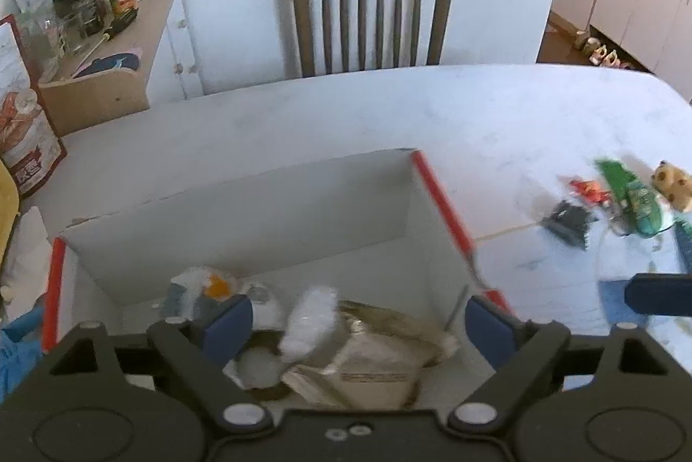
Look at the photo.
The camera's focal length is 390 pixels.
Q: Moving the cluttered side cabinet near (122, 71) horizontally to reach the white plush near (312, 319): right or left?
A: right
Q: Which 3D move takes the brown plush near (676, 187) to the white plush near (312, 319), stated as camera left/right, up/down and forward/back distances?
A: left by 42.6 cm, down by 10.4 cm, back by 10.9 cm
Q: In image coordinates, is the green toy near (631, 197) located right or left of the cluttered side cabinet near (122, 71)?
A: right
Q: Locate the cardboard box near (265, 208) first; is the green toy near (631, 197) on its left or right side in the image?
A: right
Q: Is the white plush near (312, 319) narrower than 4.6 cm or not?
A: yes
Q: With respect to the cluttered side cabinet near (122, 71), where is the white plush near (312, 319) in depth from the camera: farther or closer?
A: closer
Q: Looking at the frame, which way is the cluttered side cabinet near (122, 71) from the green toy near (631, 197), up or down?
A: up
